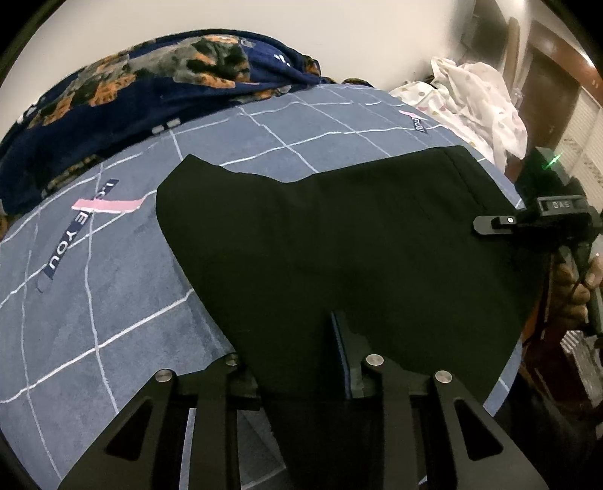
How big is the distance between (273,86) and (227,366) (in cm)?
46.5

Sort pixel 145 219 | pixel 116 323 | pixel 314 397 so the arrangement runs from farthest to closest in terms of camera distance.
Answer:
pixel 145 219
pixel 116 323
pixel 314 397

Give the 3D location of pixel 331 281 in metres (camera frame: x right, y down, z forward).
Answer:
(0.017, 0.016, 0.137)

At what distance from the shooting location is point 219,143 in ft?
0.83

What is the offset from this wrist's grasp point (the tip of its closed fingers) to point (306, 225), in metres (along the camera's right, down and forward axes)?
(0.003, -0.054, 0.025)

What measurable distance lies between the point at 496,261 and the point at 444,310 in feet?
0.26

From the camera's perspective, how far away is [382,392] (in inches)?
2.48

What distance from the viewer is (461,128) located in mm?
607

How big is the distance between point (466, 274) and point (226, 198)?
0.611ft

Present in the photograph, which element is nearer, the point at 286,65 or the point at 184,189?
the point at 184,189

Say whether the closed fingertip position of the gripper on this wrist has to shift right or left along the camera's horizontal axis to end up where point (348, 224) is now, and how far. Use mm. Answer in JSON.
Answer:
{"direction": "right", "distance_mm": 33}

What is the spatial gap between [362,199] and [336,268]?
6.8 centimetres

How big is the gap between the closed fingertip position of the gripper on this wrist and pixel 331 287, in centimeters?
2.4

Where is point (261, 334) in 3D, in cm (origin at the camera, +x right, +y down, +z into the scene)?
(-2.0, 4.0, 11.0)

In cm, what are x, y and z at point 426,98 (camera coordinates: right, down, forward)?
(47.6, -60.2, 64.4)

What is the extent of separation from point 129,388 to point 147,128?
1.102ft

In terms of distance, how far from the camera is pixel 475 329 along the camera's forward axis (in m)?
0.12

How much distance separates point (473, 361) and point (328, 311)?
0.11 metres

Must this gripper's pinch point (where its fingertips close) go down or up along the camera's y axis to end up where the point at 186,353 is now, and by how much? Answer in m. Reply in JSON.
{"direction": "down", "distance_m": 0.026}

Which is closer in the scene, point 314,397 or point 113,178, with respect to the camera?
point 314,397

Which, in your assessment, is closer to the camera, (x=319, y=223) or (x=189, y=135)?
(x=319, y=223)

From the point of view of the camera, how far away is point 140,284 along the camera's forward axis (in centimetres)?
14.2

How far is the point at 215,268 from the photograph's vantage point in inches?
4.90

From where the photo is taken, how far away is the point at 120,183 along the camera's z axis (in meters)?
0.20

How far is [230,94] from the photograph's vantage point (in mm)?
305

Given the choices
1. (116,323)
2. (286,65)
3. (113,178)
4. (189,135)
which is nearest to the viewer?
(116,323)

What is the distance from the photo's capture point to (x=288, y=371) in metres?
0.10
